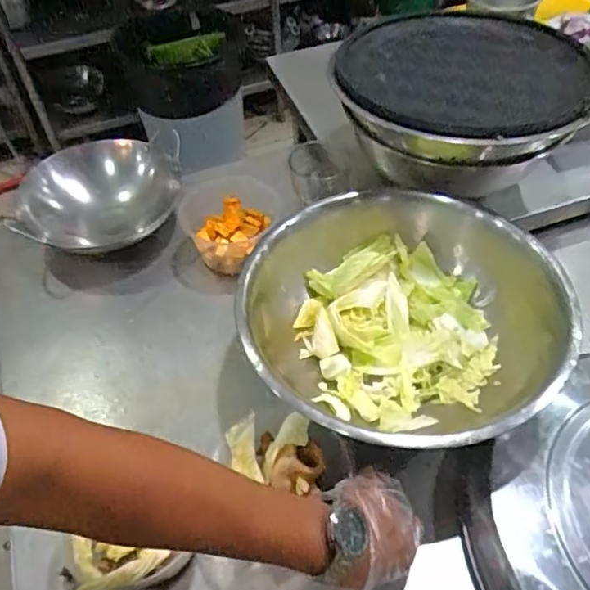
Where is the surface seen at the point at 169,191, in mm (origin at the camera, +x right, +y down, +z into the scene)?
(-205, -170, 911)

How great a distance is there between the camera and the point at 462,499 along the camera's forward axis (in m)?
0.590

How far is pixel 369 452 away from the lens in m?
0.624

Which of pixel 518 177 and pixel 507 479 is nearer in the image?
pixel 507 479

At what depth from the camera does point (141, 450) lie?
1.207 ft

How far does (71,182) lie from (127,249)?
19.1 cm

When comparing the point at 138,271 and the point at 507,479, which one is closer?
the point at 507,479

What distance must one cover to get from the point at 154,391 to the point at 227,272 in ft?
0.666

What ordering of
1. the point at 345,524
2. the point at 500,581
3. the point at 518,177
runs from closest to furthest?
the point at 345,524, the point at 500,581, the point at 518,177

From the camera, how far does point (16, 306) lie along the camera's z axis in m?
0.843

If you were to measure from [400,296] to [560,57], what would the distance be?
16.18 inches

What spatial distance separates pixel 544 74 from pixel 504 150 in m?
0.199

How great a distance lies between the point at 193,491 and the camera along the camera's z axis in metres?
0.375

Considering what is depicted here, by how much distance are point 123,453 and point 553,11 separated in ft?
3.605

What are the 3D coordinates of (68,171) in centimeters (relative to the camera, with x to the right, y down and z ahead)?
(-38.3, -20.9, 93.9)

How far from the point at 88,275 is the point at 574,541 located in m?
0.709

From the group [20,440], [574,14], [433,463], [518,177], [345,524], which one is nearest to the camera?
[20,440]

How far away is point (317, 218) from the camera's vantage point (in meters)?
0.753

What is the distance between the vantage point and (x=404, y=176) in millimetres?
734

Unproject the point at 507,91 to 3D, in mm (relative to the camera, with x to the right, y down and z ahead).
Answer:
(302, -289, 809)

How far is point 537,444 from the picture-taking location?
1.955 feet

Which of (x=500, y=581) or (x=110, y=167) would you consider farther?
(x=110, y=167)

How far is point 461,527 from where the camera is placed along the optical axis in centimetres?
58.1
